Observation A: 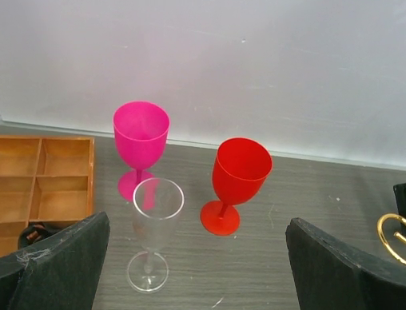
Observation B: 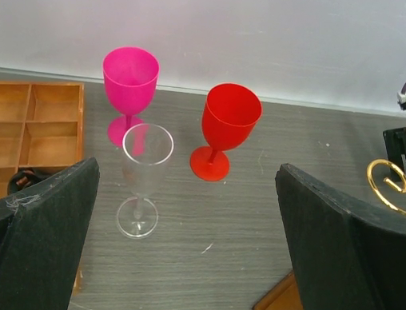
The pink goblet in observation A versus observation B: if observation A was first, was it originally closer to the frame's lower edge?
yes

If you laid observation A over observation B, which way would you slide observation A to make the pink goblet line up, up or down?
up

